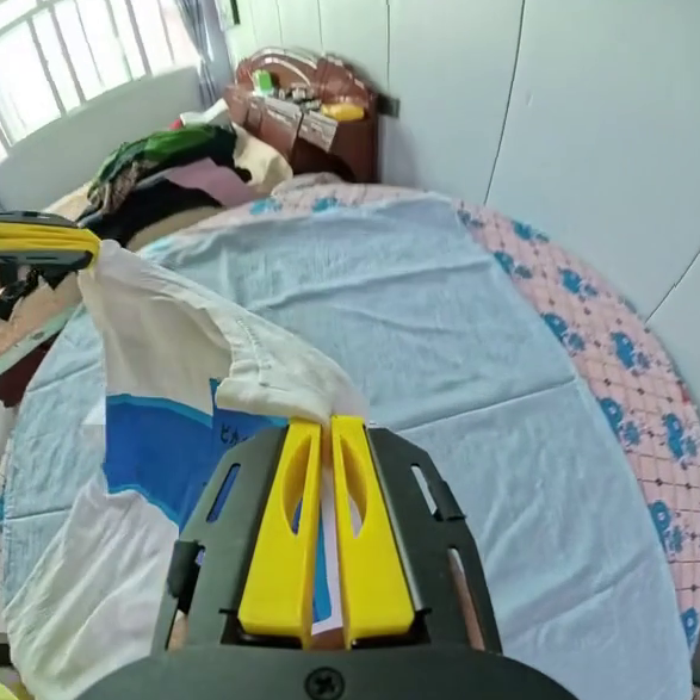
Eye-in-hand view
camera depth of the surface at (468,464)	43.4 cm
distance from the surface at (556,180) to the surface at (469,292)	50.8 cm
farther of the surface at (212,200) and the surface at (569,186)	the surface at (212,200)
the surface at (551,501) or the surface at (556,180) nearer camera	the surface at (551,501)
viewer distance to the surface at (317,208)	85.7 cm
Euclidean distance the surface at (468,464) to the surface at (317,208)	72.3 cm
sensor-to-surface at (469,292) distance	65.8 cm
